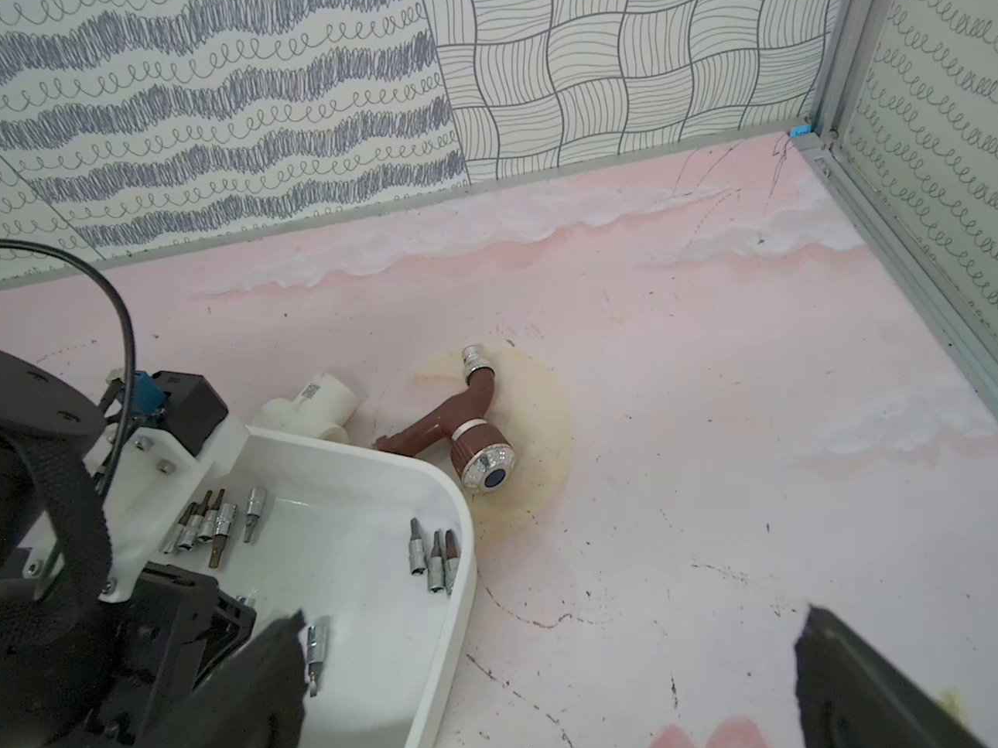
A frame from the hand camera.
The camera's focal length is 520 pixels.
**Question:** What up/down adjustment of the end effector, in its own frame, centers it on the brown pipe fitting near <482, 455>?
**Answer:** down 0.117 m

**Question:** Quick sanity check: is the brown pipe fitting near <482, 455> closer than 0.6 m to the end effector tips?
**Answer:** yep

